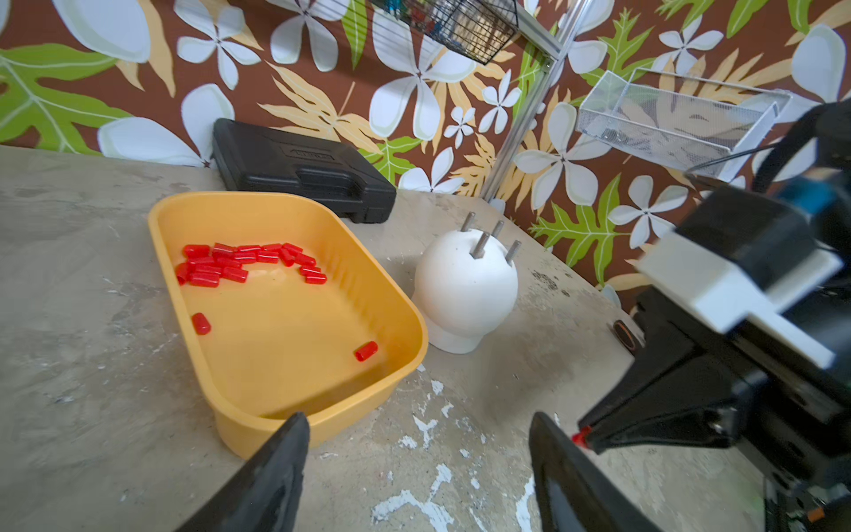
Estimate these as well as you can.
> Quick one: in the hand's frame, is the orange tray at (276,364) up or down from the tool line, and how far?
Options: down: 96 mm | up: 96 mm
down: 96 mm
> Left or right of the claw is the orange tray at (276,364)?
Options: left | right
left
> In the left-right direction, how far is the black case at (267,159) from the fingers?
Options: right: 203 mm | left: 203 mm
left: 203 mm
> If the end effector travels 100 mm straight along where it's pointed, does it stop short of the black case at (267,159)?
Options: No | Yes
Yes
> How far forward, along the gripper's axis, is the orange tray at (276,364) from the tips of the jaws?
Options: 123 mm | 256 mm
123 mm
